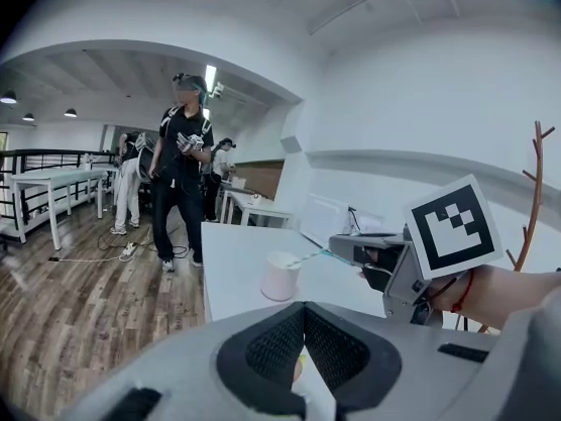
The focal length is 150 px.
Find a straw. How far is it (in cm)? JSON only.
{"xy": [298, 261], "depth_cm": 35.0}
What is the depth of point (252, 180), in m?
3.46
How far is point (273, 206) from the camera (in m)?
1.77
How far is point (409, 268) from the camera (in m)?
0.12
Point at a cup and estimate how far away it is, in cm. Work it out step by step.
Position in the image: (281, 277)
Edges: (264, 272), (296, 280)
Span in pixels = √((296 − 264)² + (280 − 272)²) = 33 px
Real span ≈ 7.4 cm
Distance from the camera = focal length × real span / span in pixels = 150 × 7.4 / 33 = 33.6 cm
